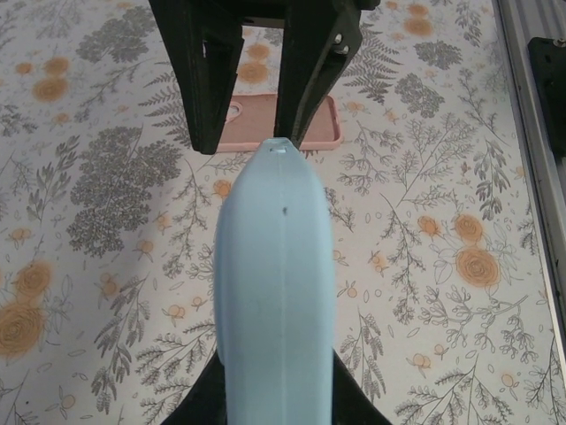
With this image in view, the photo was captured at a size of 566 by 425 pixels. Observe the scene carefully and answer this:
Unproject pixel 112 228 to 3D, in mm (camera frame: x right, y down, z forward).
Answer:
(-159, 15, 350)

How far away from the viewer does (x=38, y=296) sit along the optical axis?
31.4 centimetres

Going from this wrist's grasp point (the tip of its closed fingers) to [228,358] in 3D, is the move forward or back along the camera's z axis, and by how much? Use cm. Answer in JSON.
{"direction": "back", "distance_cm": 2.2}

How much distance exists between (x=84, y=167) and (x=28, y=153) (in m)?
0.064

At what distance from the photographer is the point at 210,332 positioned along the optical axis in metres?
0.309

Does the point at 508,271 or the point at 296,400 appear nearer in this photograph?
the point at 296,400

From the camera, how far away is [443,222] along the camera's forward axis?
378mm

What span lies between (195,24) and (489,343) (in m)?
0.323

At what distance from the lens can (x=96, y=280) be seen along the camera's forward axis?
0.325m

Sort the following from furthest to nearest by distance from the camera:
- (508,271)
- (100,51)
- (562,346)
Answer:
(100,51), (508,271), (562,346)

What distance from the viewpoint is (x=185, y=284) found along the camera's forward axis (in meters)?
0.329

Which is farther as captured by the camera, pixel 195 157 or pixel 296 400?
pixel 195 157

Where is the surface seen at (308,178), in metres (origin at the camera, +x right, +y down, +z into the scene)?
(0.005, -0.007, 0.079)

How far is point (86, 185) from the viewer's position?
14.65 inches

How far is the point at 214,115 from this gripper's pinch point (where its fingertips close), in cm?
14.2

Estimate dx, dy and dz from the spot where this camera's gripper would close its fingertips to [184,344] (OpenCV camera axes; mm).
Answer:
(-77, 72, 208)

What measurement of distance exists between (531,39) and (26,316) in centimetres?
68.0

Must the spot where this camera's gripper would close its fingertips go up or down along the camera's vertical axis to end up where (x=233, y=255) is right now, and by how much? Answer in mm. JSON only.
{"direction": "up", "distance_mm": 26}

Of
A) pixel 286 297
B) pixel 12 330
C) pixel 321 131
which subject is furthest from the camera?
pixel 321 131

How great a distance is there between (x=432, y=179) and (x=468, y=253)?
8.5cm

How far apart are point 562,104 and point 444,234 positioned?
0.238 metres

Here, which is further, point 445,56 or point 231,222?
point 445,56

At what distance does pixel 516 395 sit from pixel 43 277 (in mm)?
399

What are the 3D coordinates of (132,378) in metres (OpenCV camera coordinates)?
(-0.116, 0.127, 0.288)

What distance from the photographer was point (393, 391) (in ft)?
0.975

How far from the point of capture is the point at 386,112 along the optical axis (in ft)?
1.476

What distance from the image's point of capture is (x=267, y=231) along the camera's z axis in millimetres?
72
